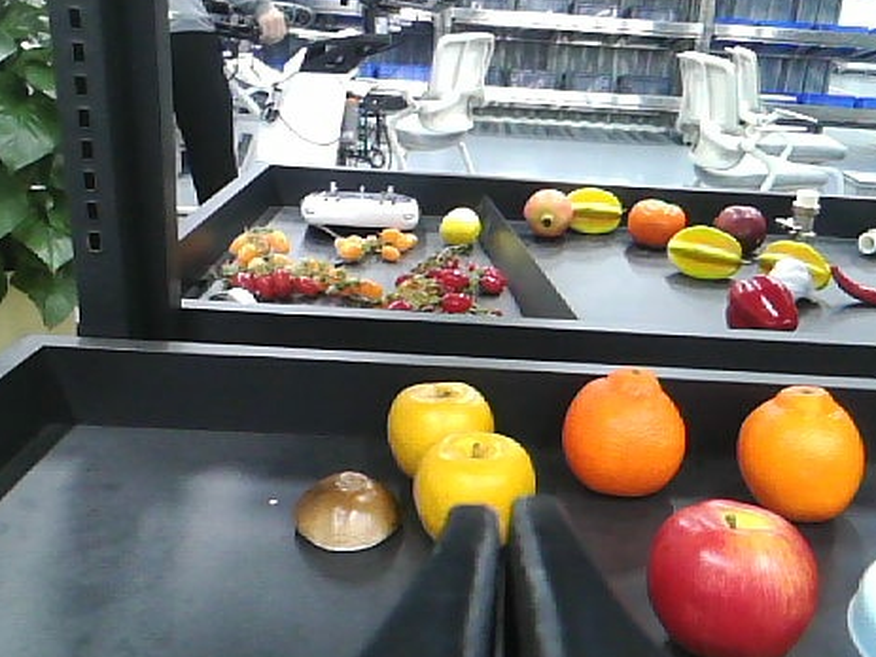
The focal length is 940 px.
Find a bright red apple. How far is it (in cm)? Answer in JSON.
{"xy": [735, 582], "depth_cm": 50.2}
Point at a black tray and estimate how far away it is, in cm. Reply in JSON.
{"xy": [140, 652], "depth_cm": 50.8}
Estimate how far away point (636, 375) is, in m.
0.71
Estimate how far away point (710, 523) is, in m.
0.53
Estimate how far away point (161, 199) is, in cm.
77.9
